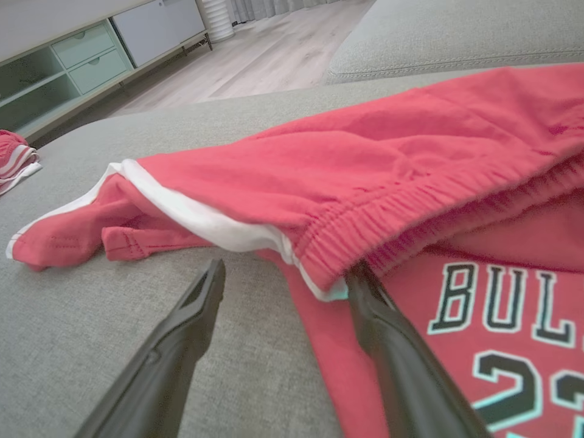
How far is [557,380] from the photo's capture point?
73 millimetres

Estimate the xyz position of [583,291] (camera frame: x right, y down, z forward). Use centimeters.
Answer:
(8.7, 2.2, 8.8)

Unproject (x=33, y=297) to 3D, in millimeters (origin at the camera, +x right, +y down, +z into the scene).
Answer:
(-157, 47, 170)

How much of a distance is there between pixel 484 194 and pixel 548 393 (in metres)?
0.06

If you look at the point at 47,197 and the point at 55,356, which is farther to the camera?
the point at 47,197

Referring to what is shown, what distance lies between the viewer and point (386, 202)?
0.329ft

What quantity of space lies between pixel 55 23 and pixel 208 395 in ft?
8.25

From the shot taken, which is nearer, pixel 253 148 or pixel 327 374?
pixel 327 374

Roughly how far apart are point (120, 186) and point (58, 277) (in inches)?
2.80

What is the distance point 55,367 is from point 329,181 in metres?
0.15

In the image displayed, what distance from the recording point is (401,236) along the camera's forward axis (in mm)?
105

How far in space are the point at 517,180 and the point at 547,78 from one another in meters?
0.06

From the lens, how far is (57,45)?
5.482 feet

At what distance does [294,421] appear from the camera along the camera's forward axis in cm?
9.1

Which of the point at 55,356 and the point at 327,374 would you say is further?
the point at 55,356

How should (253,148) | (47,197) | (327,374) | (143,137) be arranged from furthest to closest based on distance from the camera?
(143,137)
(47,197)
(253,148)
(327,374)

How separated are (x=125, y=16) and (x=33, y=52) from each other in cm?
65.7

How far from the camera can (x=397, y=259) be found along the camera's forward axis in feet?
0.34

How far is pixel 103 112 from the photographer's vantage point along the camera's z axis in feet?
6.79

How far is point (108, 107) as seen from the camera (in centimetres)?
215.3

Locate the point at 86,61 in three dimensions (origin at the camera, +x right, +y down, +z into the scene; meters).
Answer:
(-1.250, -0.957, 1.816)

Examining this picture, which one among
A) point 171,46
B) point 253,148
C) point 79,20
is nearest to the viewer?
point 253,148

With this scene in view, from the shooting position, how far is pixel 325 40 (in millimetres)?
2051
